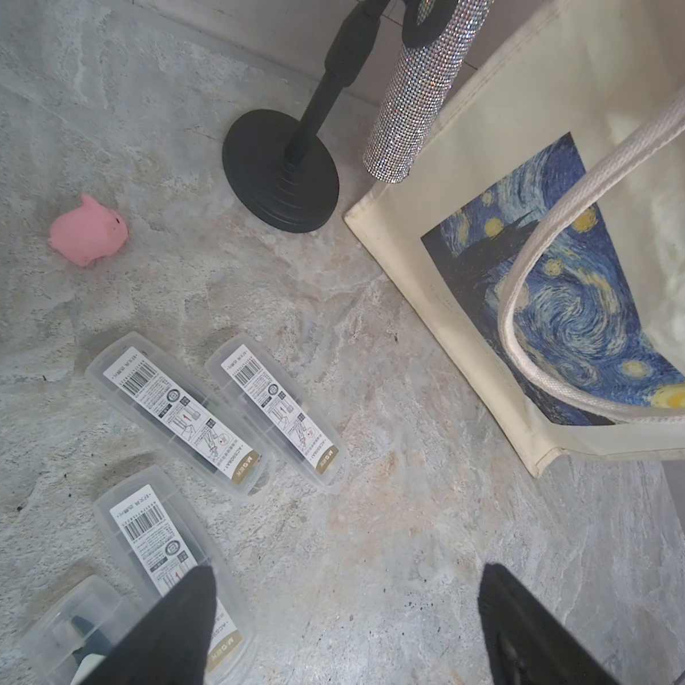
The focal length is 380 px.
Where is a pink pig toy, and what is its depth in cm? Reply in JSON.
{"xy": [89, 230], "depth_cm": 24.7}
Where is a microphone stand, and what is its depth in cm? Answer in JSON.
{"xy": [281, 171], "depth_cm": 34.6}
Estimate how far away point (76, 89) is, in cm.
28.7
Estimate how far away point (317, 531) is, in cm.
29.8
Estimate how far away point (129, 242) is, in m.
0.279
